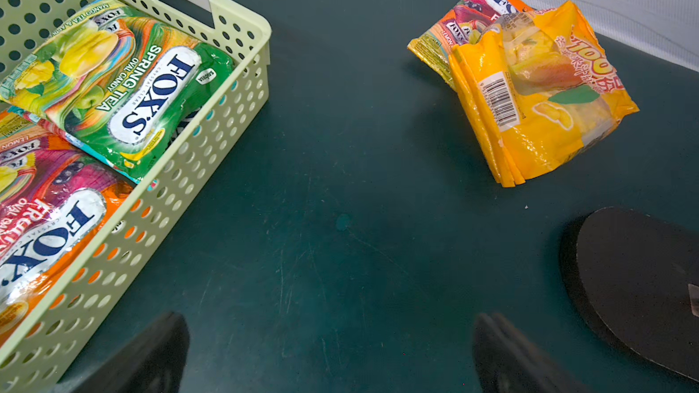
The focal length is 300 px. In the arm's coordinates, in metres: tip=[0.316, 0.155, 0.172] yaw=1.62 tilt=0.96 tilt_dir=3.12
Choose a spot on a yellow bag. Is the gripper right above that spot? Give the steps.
Yellow bag: pixel (545, 97)
Going straight down, the gripper lands at: (303, 333)
Error right in the image ≈ 0.216 m
Error up in the image ≈ 0.185 m
Image right, in the arm's axes = (cos(yaw), sin(yaw)) = (cos(1.62), sin(1.62)) = (-0.049, 0.999)
Image up, in the arm's axes = (-sin(yaw), cos(yaw)) = (-0.999, -0.049)
Move = error right × image right + error up × image up = 0.216 × (-0.049, 0.999) + 0.185 × (-0.999, -0.049) = (-0.195, 0.207) m
New position = tip + move = (0.316, 0.155) + (-0.195, 0.207) = (0.121, 0.362) m
Distance to move = √((-0.195)² + 0.207²) = 0.284 m
Lined up (within 0.02 m)? 0.284 ≥ 0.02, so no
